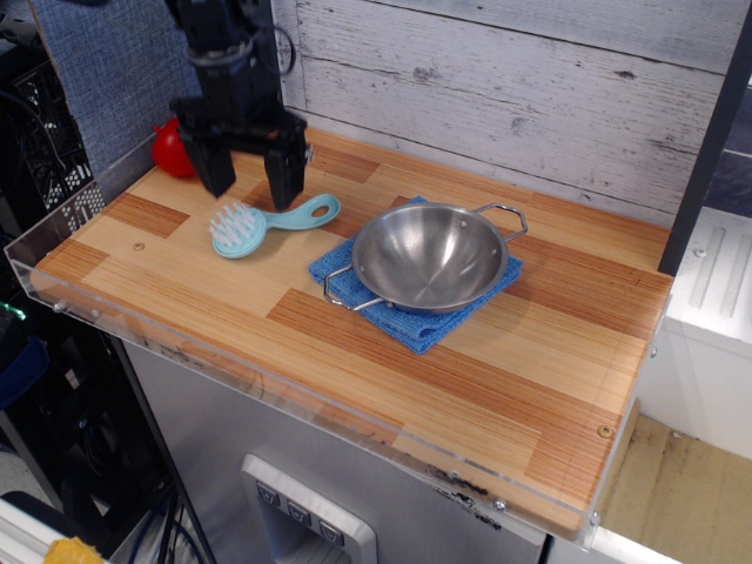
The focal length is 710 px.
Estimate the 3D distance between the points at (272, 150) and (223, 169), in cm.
7.0
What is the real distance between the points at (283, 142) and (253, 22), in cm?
7.3
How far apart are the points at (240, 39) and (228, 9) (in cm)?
2.4
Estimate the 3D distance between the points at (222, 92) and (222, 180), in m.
0.085
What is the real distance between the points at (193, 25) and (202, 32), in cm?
0.6
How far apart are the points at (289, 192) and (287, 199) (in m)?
0.006
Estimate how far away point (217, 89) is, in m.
0.442
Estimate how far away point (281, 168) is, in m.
0.460
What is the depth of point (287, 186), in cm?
47.1
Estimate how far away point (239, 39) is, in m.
0.427
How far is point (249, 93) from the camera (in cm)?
44.9
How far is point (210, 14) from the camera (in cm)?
40.8
